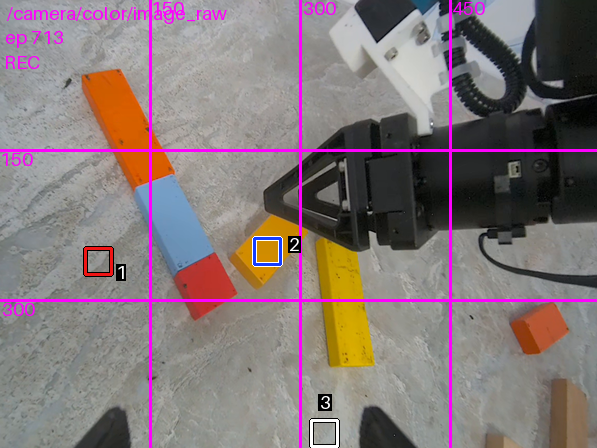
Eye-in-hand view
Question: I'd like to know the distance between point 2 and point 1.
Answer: 0.112 m.

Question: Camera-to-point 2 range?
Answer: 0.248 m.

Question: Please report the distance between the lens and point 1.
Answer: 0.200 m.

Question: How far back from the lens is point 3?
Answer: 0.236 m.

